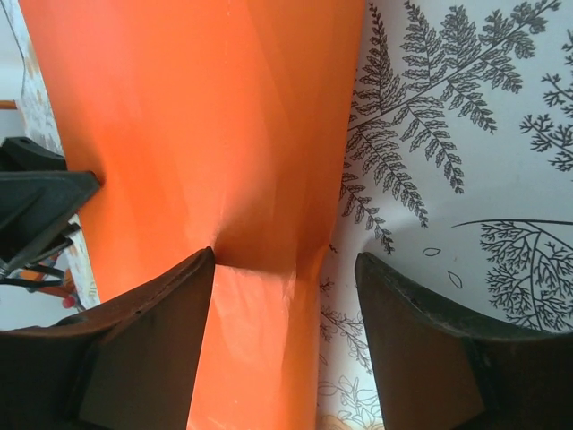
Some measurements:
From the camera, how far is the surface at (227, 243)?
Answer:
around 15.6 cm
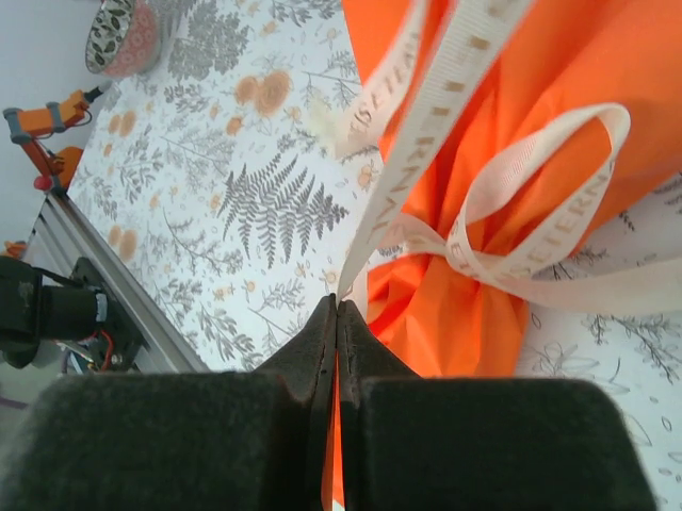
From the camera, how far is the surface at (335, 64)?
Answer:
around 36.2 cm
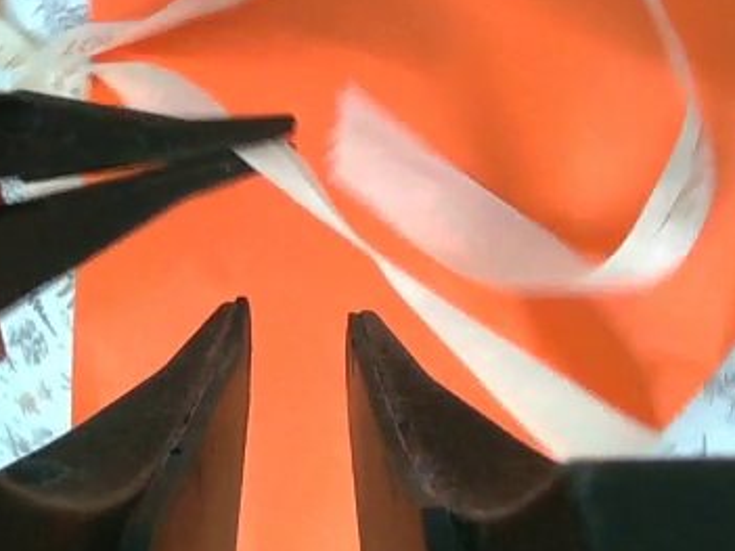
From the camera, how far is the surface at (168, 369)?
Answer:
around 10.9 cm
